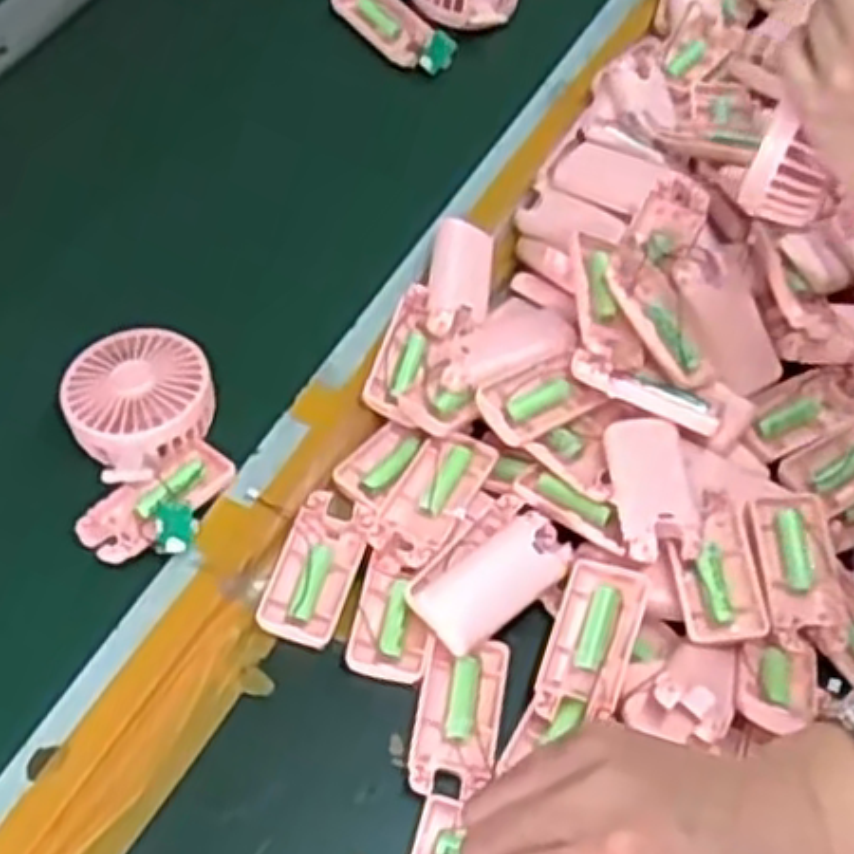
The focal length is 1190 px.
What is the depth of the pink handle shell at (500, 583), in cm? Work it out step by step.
Endpoints: (428, 631), (554, 527)
Physical size ≈ 9.4 cm
Size in pixels = sqrt((554 - 428)^2 + (631 - 527)^2) = 163 px
Depth = focal length * physical size / size in pixels = 1190 * 9.4 / 163 = 68.6 cm
